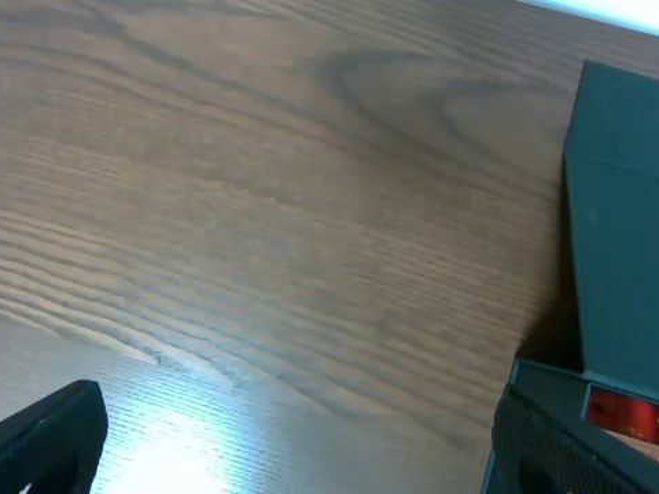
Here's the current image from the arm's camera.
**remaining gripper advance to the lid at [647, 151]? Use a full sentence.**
In the gripper's forward direction, the gap from the tips to the lid at [647, 151] measures 27.3 centimeters.

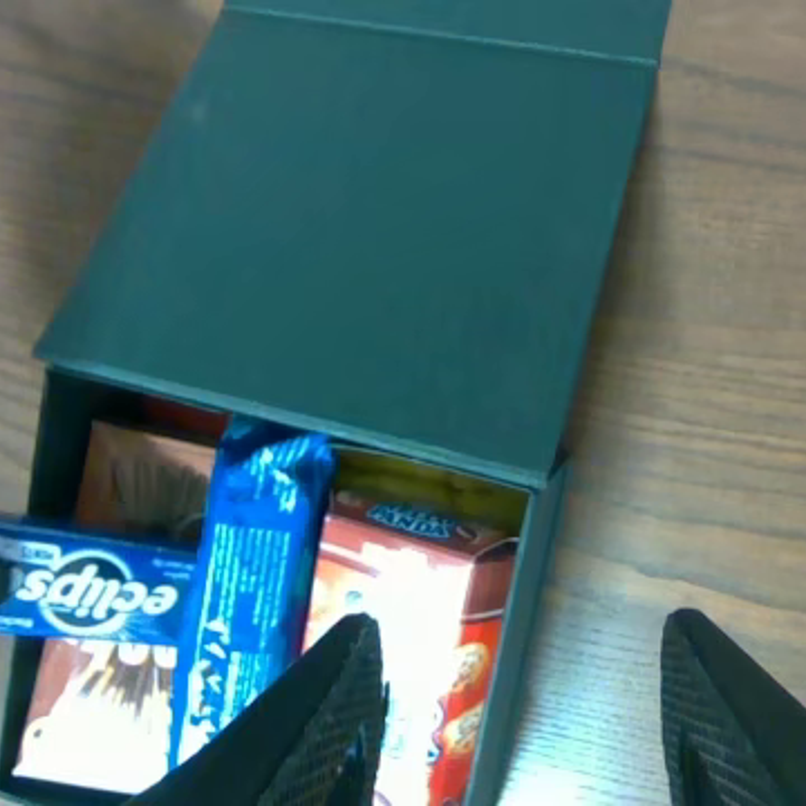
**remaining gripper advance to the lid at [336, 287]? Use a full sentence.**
In the gripper's forward direction, the gap from the tips to the lid at [336, 287] measures 19.1 centimeters.

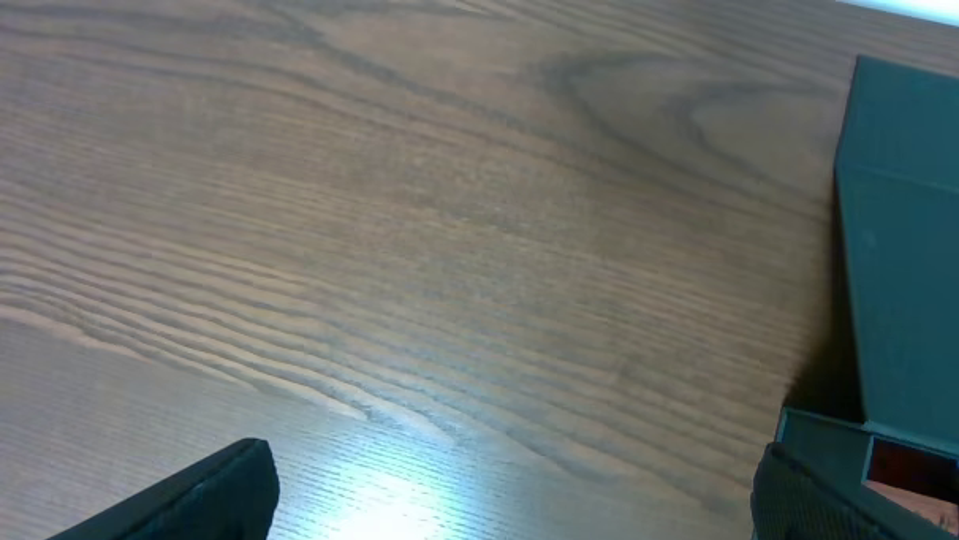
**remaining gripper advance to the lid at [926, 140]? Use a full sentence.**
In the gripper's forward direction, the gap from the tips to the lid at [926, 140] measures 27.7 centimeters.

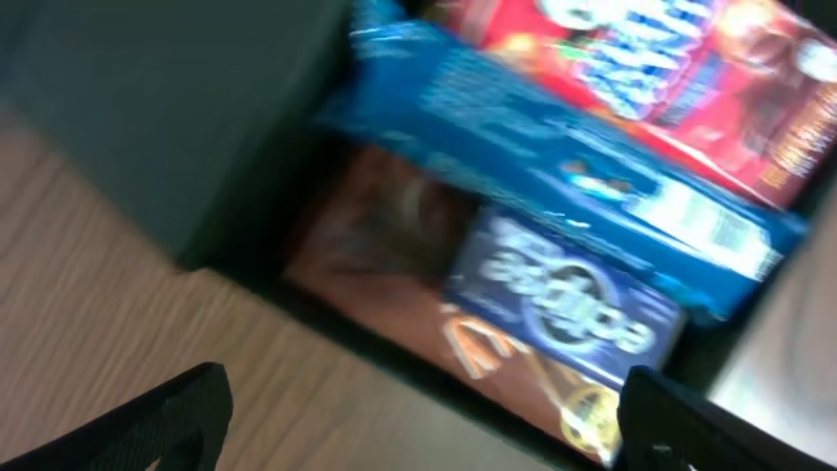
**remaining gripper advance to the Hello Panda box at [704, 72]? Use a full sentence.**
In the gripper's forward direction, the gap from the tips to the Hello Panda box at [704, 72] measures 8.5 centimeters.

